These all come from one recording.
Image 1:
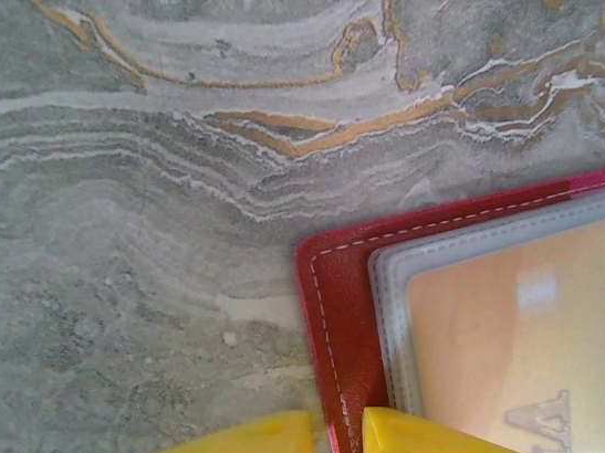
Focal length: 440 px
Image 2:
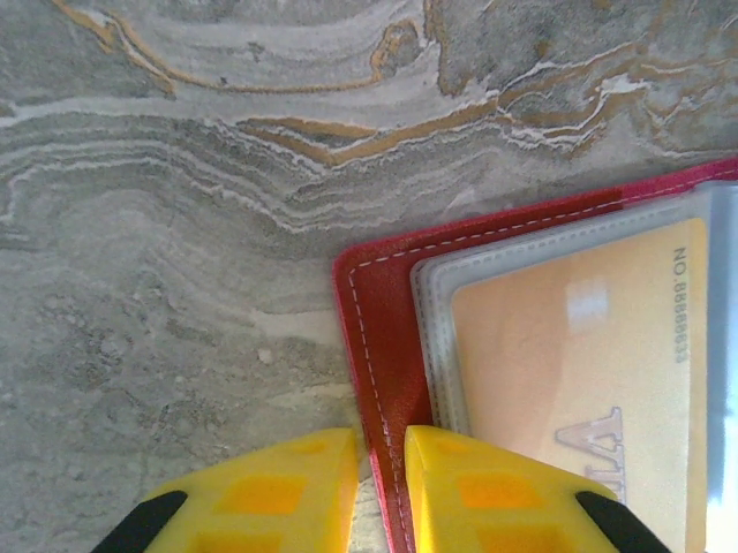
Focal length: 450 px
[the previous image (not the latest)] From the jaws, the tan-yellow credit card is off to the right as seen in the photo.
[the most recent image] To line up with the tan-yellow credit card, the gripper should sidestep right.
